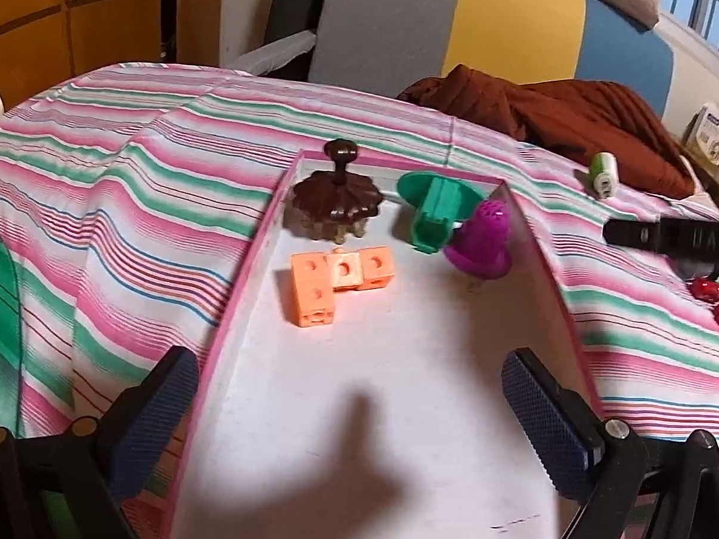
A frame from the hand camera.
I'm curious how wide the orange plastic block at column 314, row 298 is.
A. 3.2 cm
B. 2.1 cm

B

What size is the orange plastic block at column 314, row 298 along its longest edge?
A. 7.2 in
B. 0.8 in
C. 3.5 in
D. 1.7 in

D

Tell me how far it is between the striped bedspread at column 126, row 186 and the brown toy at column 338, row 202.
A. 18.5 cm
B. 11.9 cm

A

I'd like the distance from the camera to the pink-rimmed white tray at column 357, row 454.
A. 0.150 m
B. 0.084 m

A

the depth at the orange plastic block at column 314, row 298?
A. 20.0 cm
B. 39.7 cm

A

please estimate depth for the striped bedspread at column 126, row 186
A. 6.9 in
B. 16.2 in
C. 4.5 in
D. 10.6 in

D

